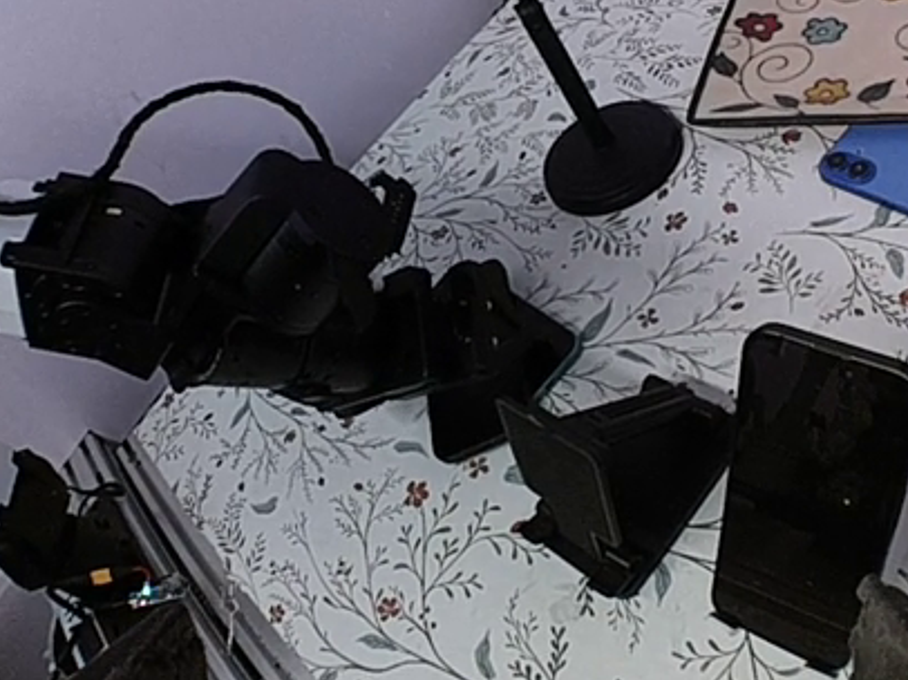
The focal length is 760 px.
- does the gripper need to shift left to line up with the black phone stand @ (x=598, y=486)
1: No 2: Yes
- 1
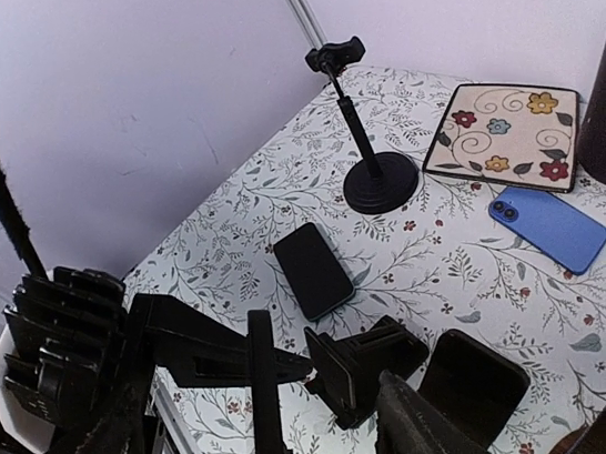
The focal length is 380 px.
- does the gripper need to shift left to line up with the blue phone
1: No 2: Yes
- 1
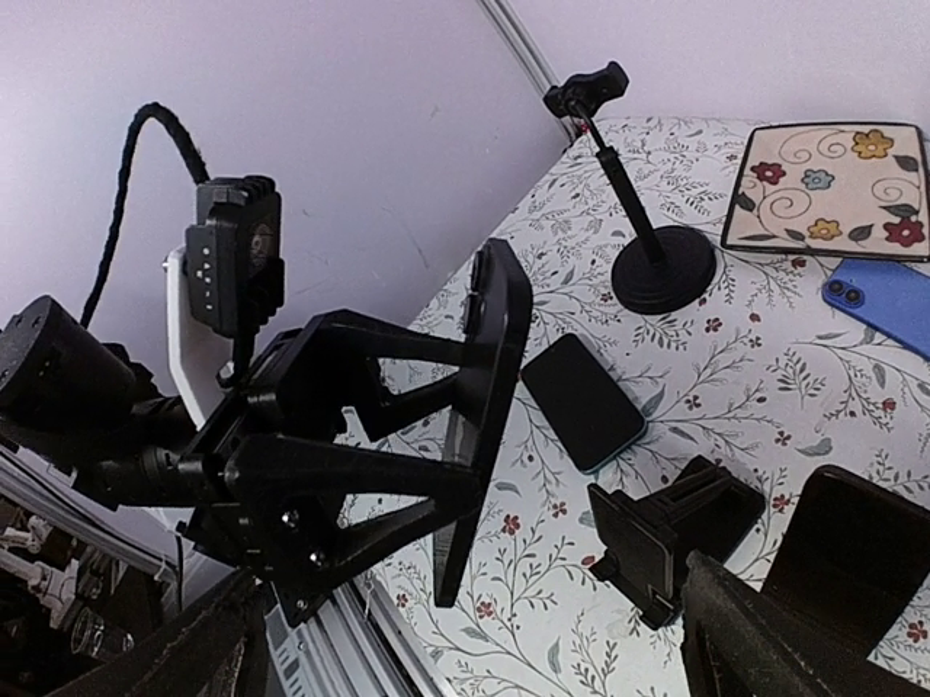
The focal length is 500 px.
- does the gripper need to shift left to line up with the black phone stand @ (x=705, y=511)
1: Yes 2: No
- 2
